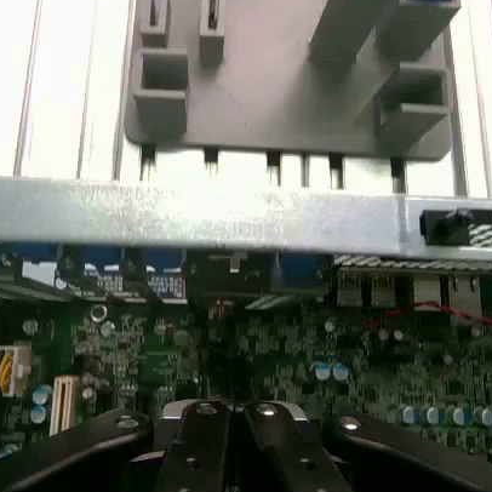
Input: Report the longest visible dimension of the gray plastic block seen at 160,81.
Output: Approximately 5.4 centimeters.
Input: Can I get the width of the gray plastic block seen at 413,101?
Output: Approximately 4.2 centimeters.
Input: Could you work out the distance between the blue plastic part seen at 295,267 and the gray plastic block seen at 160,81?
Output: ~17.0 centimeters
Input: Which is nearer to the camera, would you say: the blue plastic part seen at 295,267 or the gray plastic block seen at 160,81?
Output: The blue plastic part is closer.
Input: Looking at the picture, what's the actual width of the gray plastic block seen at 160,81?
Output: My estimate is 3.0 centimeters.
